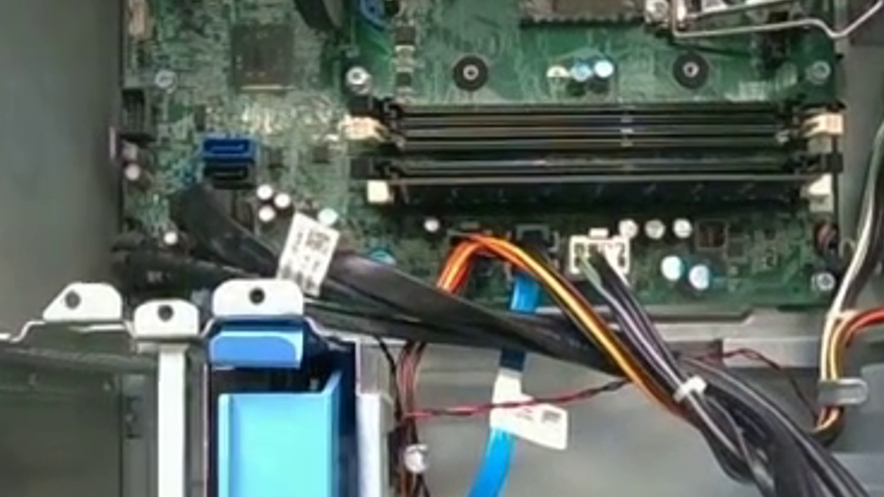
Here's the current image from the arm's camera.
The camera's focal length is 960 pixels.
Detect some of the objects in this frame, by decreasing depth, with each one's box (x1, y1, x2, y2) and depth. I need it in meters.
yellow cable: [468, 235, 680, 413], 0.271 m
black cable bundle: [173, 185, 613, 372], 0.259 m
silver metal bracket: [41, 283, 125, 324], 0.186 m
silver metal bracket: [211, 279, 305, 319], 0.182 m

